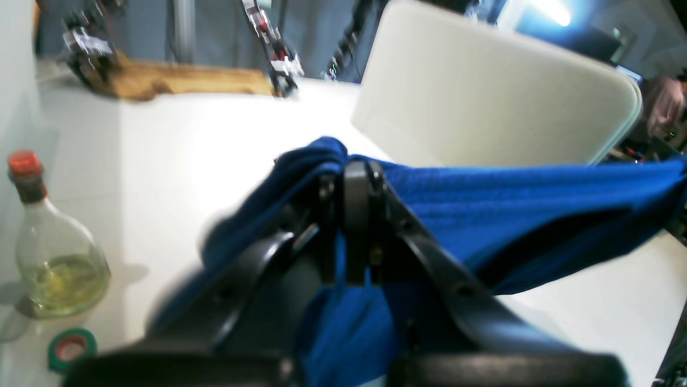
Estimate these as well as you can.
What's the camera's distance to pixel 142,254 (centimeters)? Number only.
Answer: 48.1
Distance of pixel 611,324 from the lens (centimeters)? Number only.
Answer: 63.5
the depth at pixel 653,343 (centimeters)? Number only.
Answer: 61.8
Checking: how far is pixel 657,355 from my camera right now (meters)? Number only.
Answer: 0.596
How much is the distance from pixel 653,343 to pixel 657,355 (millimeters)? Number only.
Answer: 30
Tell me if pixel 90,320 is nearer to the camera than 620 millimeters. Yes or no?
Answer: Yes
